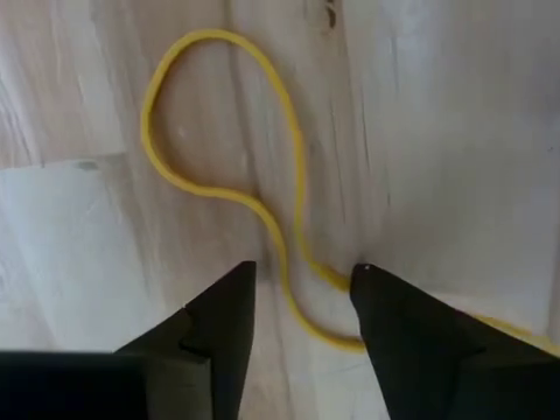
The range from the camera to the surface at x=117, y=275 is 11cm.
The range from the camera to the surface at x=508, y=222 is 9cm.
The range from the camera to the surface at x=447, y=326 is 7cm.
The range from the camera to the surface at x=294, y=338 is 11cm.
